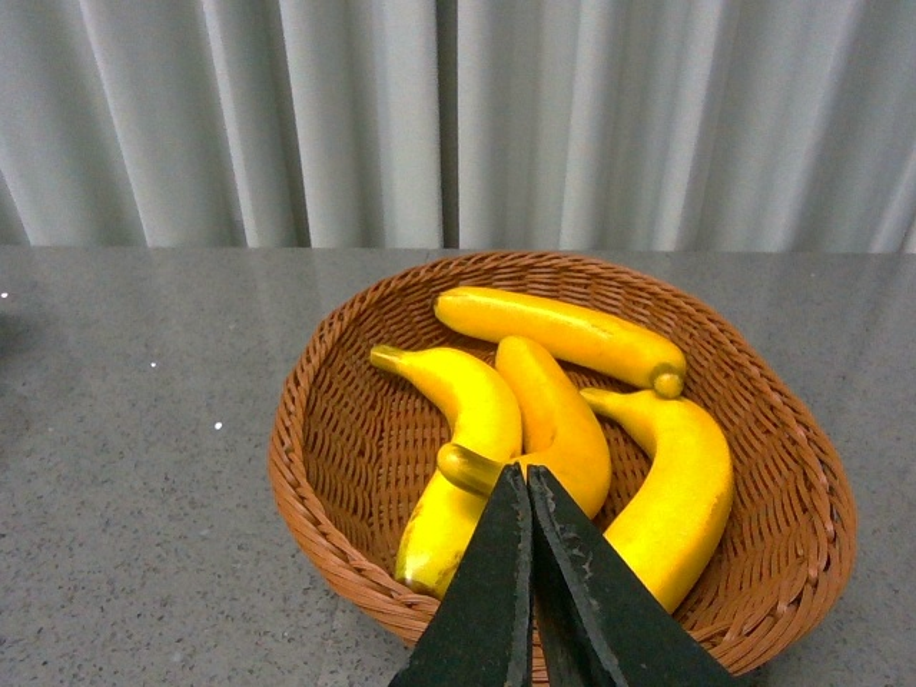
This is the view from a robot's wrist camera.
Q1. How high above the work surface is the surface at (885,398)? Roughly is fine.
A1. 0 cm

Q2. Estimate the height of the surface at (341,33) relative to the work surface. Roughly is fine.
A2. 21 cm

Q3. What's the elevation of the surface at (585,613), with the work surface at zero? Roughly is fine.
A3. 17 cm

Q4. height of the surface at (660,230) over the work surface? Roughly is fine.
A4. 2 cm

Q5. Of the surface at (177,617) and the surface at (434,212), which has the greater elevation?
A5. the surface at (434,212)

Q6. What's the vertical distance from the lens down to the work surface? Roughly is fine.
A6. 23 cm

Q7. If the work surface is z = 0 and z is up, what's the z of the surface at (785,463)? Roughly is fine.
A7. 5 cm

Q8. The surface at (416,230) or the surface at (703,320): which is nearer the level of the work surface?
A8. the surface at (416,230)

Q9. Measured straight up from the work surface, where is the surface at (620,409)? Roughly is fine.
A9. 3 cm

